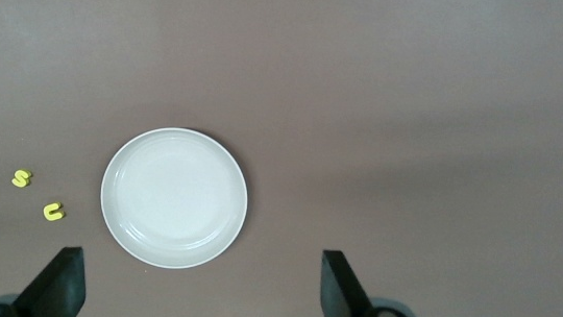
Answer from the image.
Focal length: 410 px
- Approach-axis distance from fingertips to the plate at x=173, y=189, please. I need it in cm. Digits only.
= 38.9
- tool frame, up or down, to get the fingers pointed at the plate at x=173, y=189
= down
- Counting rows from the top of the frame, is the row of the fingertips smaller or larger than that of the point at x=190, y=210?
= larger
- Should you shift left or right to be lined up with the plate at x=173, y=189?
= left
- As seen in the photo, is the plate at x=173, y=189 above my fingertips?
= yes
